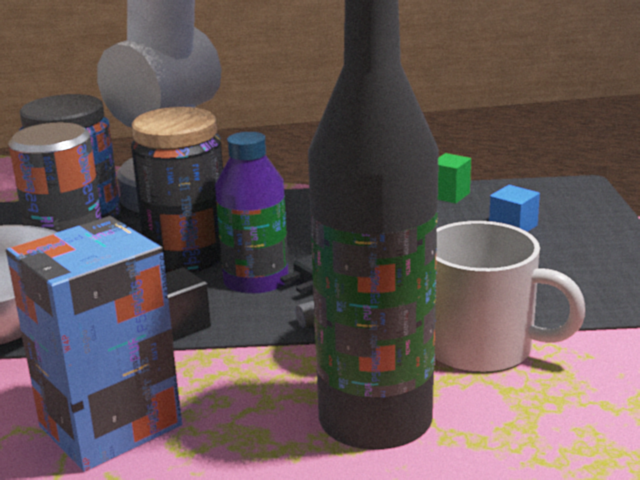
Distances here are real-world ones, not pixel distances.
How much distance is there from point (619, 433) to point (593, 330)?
0.127 meters

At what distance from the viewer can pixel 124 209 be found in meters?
0.959

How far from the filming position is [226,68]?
3.691 meters

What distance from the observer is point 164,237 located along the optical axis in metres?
0.810

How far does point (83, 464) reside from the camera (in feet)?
1.941

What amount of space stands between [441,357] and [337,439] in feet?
0.373

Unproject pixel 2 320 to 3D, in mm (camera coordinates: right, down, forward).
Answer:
(-227, 58, 687)

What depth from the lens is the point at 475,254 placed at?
0.723m

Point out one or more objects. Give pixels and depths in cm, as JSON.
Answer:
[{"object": "bottle", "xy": [251, 217], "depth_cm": 76.2}, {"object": "block", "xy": [453, 177], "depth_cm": 93.4}]

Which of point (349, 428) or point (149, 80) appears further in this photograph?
point (149, 80)

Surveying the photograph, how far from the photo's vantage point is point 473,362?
0.674m

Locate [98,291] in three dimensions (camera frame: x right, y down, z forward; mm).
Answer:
(-129, 30, 559)

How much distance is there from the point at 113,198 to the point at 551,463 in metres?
0.507

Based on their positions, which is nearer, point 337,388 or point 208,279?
point 337,388

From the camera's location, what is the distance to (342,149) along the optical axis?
1.739 ft

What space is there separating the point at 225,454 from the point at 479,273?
204 millimetres

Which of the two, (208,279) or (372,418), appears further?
(208,279)

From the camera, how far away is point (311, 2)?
3.639 meters
